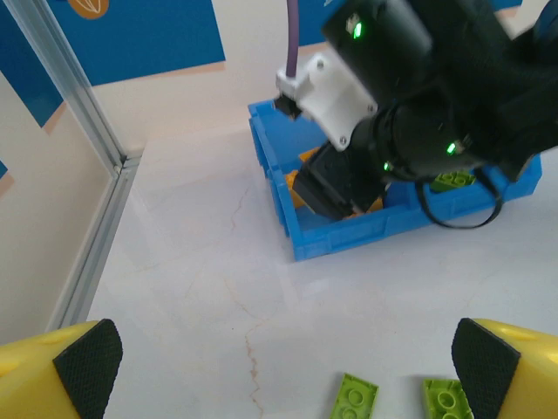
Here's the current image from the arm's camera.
Q: which way sideways does the green lego at (x=446, y=182) need to go in the picture to line up with the gripper?
A: left
Q: The lime-green rectangular plastic brick at (x=355, y=401) stays put; to reach it, must the green lego at (x=446, y=182) move farther from the camera or closer to it?
A: closer
Q: To close up the space between the gripper and the lime-green rectangular plastic brick at (x=355, y=401), which way should the gripper move sideways?
A: right
